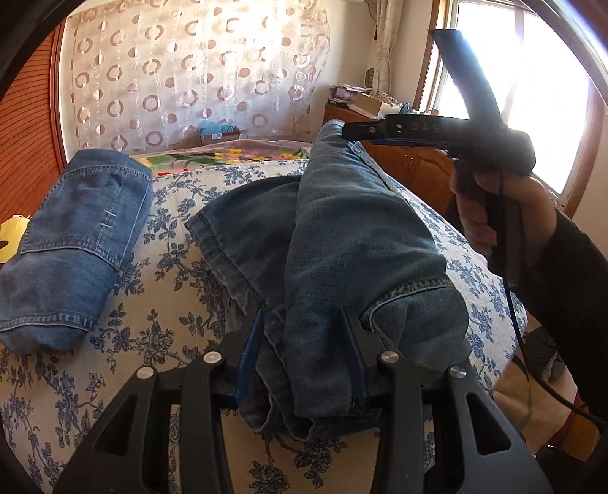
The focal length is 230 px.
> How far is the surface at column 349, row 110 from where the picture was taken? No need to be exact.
roughly 171 centimeters
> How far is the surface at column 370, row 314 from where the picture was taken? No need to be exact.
roughly 11 centimeters
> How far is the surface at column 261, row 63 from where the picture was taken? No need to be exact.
roughly 143 centimeters
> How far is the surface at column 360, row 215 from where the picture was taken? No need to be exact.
roughly 14 centimeters
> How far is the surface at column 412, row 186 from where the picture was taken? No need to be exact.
roughly 136 centimeters
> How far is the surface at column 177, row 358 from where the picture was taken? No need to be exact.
roughly 14 centimeters
